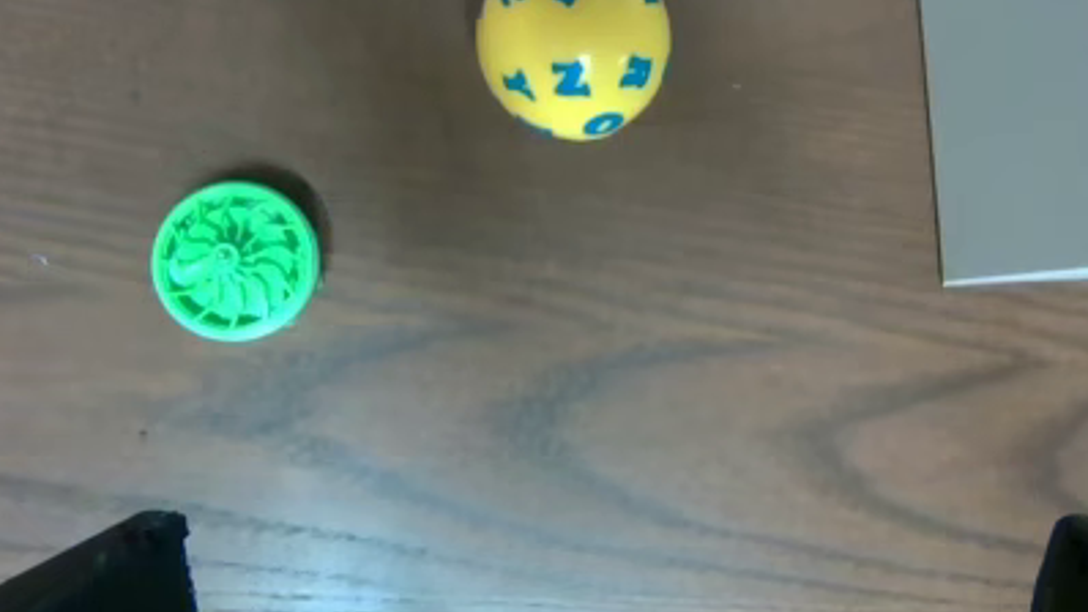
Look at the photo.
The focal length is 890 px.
Is the width of the green disc smaller than 30 mm? Answer yes or no.

no

Horizontal direction for moving the ball to the green disc? (left/right)

left

Given the green disc, is the ball down or up from it in the picture?

up

